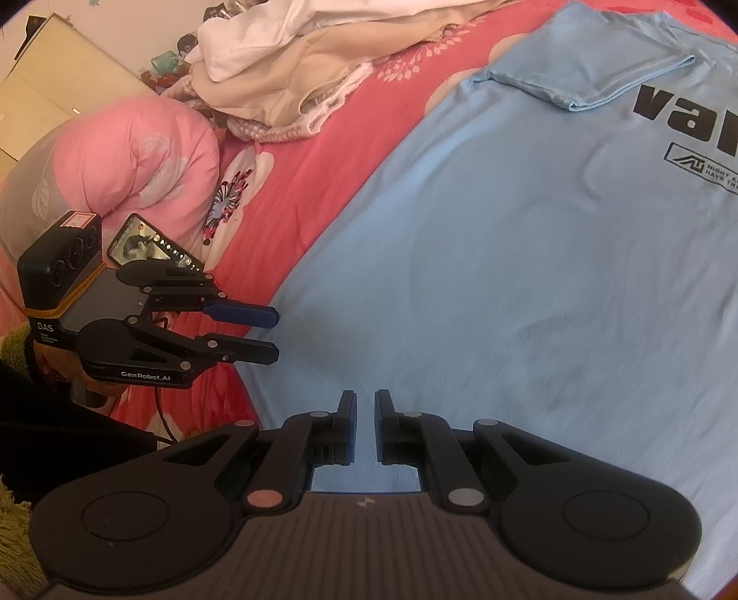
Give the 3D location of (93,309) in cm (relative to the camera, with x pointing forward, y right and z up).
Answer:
(19.4, -20.0, 0.6)

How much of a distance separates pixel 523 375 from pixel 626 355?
0.173 ft

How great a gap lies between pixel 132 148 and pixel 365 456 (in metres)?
0.450

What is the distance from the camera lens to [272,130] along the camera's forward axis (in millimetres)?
453

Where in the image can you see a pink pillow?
(115, 161)

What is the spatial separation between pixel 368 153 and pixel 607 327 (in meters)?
0.258

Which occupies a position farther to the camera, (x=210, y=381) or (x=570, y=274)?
(x=210, y=381)

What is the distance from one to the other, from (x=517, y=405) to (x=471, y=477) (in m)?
0.101

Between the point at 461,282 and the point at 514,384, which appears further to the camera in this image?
the point at 461,282

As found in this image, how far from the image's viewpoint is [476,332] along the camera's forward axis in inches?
6.98

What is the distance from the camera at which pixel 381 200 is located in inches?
10.12

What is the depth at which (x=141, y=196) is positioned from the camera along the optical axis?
39.6cm

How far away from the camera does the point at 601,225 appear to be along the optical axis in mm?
154

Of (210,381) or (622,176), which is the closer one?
(622,176)

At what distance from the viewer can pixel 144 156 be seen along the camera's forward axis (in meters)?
0.346

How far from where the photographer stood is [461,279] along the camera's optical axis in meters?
0.194

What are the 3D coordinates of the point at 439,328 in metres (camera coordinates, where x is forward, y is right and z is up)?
(0.192, 0.041, -0.006)

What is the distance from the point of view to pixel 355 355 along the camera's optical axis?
0.219 meters
